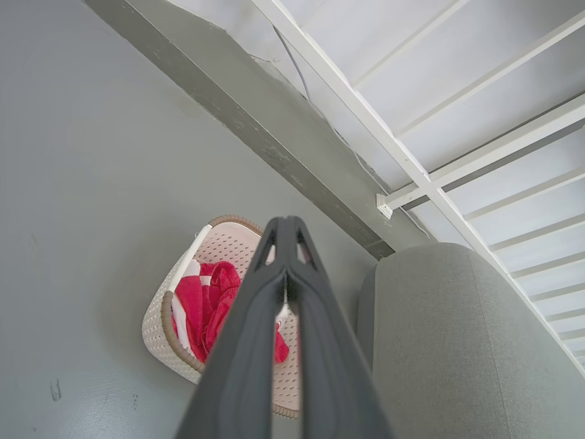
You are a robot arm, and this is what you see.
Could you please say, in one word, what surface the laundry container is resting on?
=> Floor
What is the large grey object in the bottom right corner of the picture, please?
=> An upholstered piece of furniture
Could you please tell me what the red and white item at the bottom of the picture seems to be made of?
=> Fabric
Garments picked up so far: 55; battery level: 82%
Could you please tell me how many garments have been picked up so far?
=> 55 garments
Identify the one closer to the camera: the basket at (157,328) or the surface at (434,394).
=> basket at (157,328)
